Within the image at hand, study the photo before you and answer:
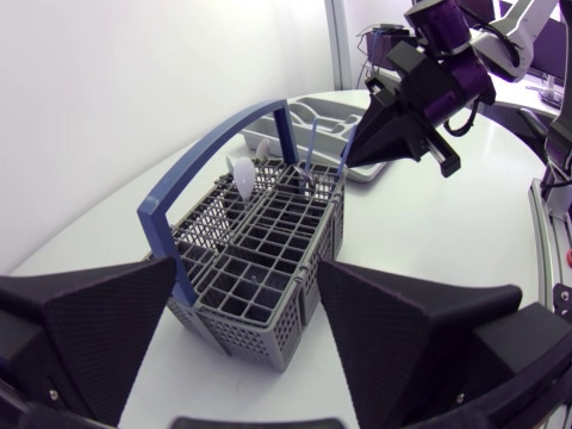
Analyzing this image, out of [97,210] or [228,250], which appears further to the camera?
[97,210]

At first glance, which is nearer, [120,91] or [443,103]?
[443,103]

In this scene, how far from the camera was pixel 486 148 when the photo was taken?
53.8cm

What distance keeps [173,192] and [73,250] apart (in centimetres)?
46.6

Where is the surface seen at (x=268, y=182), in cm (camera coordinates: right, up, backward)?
(-2.0, 3.7, -31.2)

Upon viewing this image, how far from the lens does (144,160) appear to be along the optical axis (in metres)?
0.650

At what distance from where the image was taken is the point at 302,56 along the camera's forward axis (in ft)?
3.556

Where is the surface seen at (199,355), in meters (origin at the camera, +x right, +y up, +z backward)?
(-0.095, -0.167, -0.273)

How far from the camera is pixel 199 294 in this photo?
197 millimetres

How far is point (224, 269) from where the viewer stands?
0.218 meters

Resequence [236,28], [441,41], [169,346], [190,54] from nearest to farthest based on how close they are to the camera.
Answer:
[441,41], [169,346], [190,54], [236,28]

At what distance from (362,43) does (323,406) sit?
175.2 centimetres

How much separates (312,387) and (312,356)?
37mm

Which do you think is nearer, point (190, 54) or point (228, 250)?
point (228, 250)

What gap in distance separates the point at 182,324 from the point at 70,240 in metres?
0.388

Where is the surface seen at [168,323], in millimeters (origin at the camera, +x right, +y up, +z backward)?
(-148, -145, -307)

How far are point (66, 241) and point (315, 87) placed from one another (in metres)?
1.235

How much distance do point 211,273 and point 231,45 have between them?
824 millimetres

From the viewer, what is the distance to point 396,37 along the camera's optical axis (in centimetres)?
110.4

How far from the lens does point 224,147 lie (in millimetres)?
687

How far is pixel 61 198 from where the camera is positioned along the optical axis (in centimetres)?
47.6

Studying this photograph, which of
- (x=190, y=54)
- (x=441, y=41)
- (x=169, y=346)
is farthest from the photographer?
(x=190, y=54)

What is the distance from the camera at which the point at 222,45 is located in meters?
0.731
